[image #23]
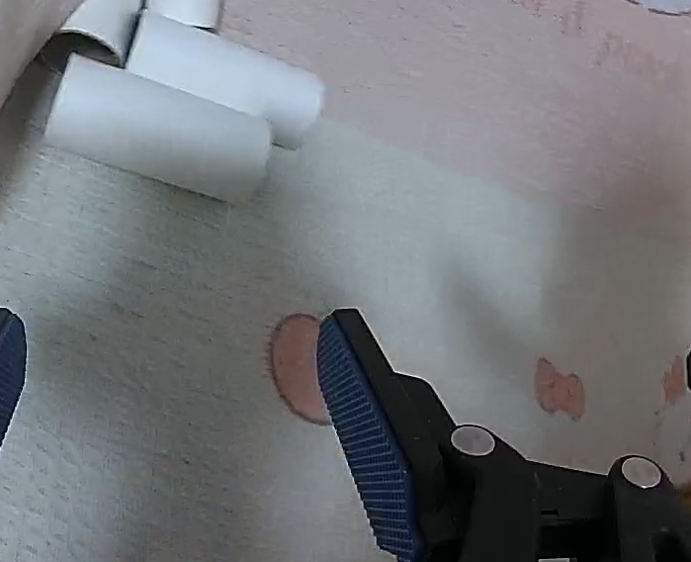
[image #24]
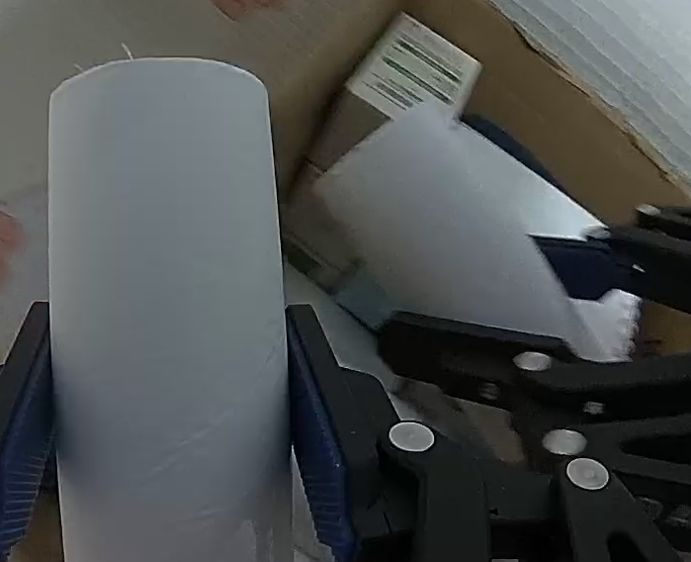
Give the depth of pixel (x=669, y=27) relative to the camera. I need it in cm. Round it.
27

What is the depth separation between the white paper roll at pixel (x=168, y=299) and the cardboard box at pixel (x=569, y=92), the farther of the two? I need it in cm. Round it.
19

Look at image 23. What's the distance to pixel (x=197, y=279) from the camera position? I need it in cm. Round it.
27

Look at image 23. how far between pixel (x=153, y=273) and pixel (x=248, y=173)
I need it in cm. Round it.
8

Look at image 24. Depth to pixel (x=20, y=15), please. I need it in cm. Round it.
31

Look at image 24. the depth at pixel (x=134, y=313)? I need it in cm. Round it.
9

